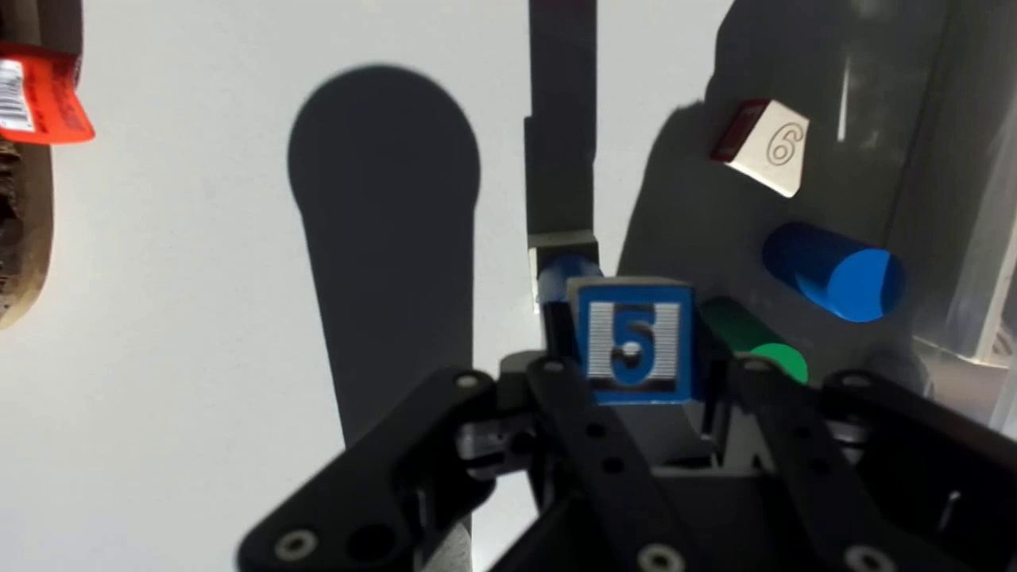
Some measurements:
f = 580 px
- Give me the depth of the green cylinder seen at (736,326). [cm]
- 25.1 cm.
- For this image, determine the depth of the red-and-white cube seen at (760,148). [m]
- 0.236 m.
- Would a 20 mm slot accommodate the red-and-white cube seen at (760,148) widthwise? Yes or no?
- No.
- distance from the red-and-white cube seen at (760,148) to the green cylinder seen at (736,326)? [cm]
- 7.5 cm.
